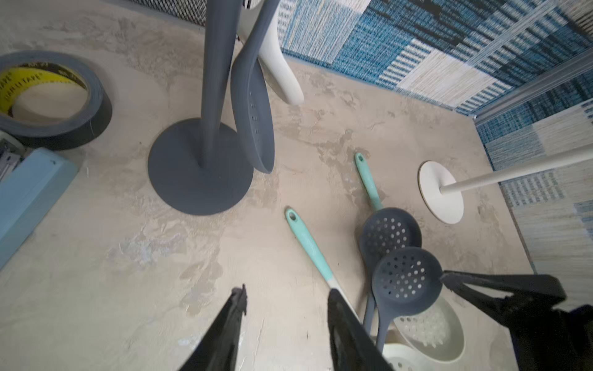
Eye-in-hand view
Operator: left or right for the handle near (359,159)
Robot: Right
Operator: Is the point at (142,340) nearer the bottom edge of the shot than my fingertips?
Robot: Yes
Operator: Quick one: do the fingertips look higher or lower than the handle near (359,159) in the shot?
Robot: Lower
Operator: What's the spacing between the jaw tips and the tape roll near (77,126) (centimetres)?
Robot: 28.7 centimetres
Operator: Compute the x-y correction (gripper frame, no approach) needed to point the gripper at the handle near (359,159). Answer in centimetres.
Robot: 14.6 centimetres right, 6.4 centimetres down
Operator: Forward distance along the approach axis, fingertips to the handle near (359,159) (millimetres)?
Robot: 327 millimetres
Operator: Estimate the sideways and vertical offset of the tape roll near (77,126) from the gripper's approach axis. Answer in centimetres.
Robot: 23.1 centimetres left, 3.4 centimetres up
